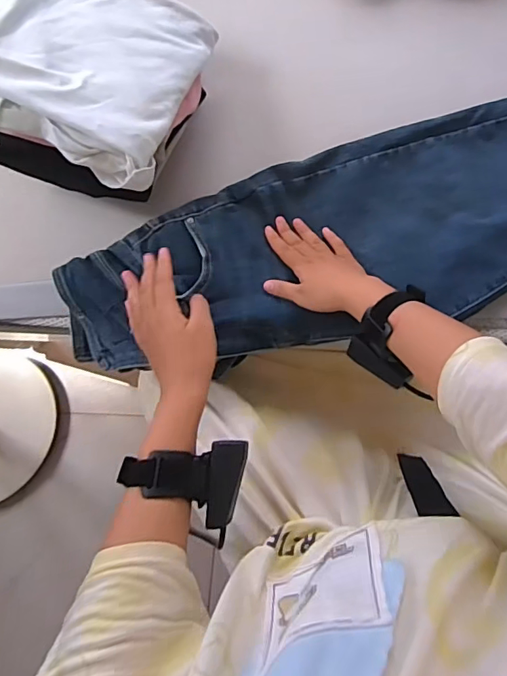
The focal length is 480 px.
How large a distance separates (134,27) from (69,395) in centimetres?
84.2

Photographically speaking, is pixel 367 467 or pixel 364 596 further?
pixel 367 467

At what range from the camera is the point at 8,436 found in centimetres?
114.6

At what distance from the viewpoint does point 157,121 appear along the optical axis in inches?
19.67

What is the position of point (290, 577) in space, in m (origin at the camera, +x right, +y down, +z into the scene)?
(0.039, 0.190, 0.447)

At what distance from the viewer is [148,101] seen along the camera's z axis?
0.496m

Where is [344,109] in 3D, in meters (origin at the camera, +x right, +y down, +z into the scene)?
(0.138, -0.349, 0.652)

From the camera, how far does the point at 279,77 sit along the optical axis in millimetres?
623

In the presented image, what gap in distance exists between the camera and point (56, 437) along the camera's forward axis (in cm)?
116.8

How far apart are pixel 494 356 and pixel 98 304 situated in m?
0.444

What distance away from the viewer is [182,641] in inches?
16.29

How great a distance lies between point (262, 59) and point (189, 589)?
60.8 centimetres

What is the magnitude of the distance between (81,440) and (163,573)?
820mm

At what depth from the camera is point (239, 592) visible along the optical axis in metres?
0.434

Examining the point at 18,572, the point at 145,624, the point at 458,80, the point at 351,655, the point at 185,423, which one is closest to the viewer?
the point at 351,655

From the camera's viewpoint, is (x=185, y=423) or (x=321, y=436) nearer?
(x=185, y=423)

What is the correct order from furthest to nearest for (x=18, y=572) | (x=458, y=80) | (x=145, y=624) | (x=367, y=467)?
(x=18, y=572) → (x=458, y=80) → (x=367, y=467) → (x=145, y=624)

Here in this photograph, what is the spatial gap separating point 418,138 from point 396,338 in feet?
1.030

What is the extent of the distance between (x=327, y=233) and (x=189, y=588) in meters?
0.383

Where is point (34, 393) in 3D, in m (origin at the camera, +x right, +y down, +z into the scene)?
(-0.445, 0.092, 1.159)

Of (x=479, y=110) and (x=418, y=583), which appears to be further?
(x=479, y=110)

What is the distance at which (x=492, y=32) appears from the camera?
0.588m

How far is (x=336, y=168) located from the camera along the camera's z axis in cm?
59.0
